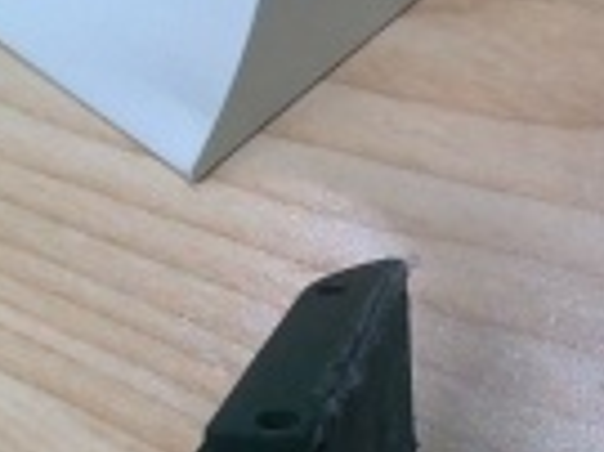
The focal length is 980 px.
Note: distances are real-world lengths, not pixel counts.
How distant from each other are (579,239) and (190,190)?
0.05 metres

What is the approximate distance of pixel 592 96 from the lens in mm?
131

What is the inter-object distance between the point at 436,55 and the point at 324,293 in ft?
0.20

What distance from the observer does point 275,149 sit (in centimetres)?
13.6

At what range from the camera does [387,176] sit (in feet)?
0.43

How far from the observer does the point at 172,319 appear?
4.88 inches

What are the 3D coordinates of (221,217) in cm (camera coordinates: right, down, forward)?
(-0.9, -0.1, 13.1)

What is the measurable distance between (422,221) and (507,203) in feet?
0.04

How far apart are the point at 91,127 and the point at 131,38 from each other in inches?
0.63

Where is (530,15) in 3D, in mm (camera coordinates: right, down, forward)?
(33, -31, 142)

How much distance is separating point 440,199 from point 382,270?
3.6cm

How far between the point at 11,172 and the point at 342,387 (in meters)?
0.08

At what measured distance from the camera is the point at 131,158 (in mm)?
140

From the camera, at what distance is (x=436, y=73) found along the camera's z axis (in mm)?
138

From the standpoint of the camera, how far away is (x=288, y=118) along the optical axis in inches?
5.47

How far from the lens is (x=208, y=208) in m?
0.13

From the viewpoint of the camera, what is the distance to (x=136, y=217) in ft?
0.44

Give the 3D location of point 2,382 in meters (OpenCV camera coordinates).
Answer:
(-0.033, 0.019, 0.124)
